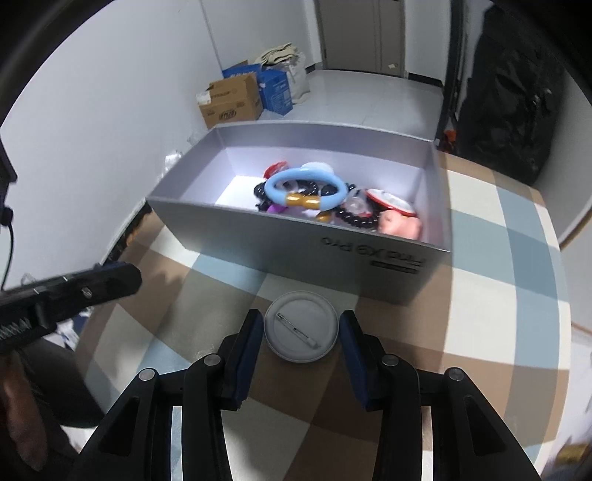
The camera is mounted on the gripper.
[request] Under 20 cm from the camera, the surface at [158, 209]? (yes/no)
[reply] yes
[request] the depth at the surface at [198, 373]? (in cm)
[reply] About 6.6 cm.
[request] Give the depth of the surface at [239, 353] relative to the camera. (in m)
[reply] About 0.080 m.
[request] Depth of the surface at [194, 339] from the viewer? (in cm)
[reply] The surface at [194, 339] sits about 13.5 cm away.
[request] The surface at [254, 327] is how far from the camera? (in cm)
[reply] I'd estimate 10.0 cm.
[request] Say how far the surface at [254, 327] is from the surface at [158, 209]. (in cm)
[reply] Straight line: 10.5 cm.
